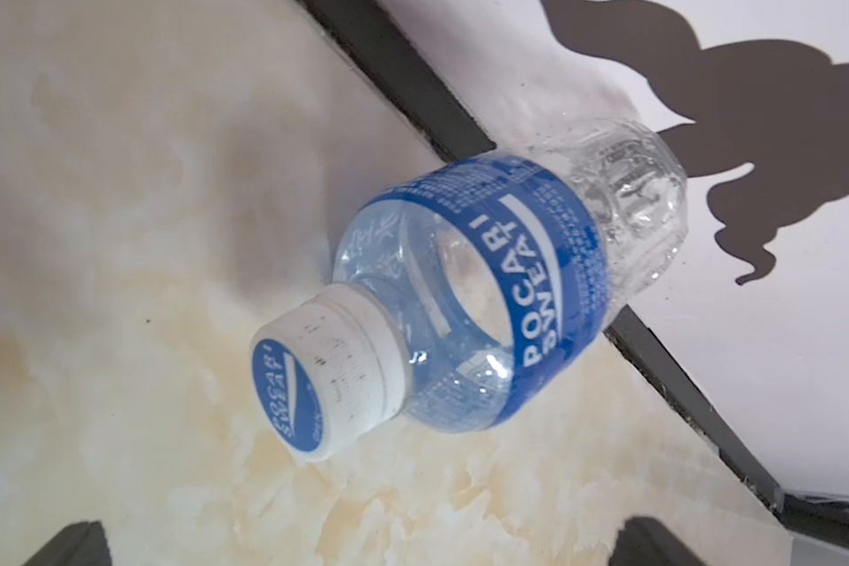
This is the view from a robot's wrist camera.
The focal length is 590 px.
I need to point straight at the blue label at pixel (526, 221). How much left/right, how much up/down? (in centimetres) Leave out the unit. Positive means left and down. Answer: [-4.4, -2.2]
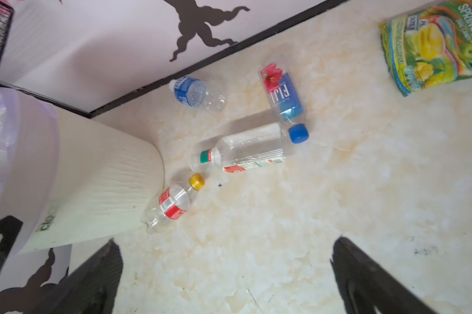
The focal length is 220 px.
I need to point straight at the green snack packet at pixel (471, 37). How much left/right, how much up/down? (in centimetres) Leave out the unit. Count left and down as positive. Answer: [-34.1, -5.5]
